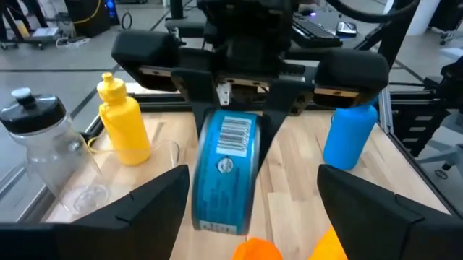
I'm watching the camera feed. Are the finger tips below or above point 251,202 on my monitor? above
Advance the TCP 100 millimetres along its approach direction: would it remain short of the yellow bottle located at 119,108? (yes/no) yes
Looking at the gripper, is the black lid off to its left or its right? left
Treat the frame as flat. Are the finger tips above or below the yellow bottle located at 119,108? below
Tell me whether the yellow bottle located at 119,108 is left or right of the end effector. left
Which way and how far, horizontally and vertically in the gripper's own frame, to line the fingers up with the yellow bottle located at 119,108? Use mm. left 221 millimetres, down 51 millimetres
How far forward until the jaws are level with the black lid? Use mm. 188 millimetres
